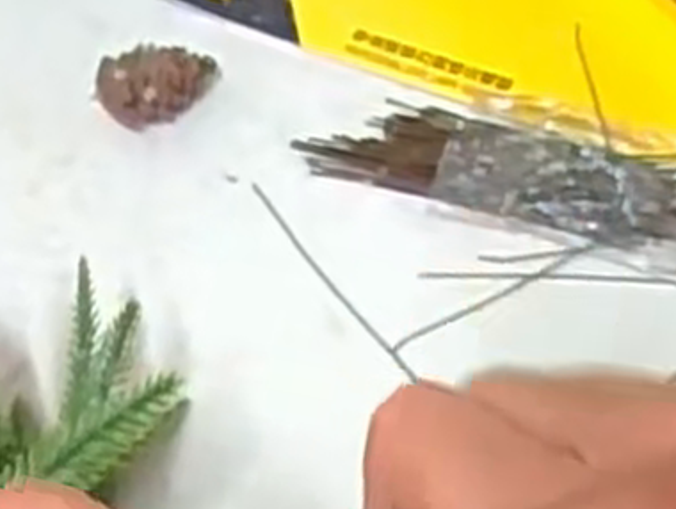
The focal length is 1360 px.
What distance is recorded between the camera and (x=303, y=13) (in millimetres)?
452

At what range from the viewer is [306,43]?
0.45 meters

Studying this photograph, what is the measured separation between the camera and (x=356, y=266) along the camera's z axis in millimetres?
401

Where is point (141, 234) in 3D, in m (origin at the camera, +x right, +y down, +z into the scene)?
(-0.059, -0.006, 0.415)

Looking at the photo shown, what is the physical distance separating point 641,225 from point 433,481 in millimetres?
198

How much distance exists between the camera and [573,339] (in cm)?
36.9

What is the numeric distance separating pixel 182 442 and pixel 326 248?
73 millimetres

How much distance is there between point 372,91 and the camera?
432mm

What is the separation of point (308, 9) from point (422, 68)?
1.79 inches

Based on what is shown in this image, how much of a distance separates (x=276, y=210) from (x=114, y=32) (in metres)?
0.09

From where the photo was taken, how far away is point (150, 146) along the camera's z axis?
1.421ft

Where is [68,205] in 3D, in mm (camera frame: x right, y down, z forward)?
(-81, -14, 423)

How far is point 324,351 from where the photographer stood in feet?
1.26

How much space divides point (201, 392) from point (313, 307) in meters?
0.04

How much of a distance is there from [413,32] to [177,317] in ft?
0.40

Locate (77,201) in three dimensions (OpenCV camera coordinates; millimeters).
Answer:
(-79, -16, 424)

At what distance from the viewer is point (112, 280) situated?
40.6 cm

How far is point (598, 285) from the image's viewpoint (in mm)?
381
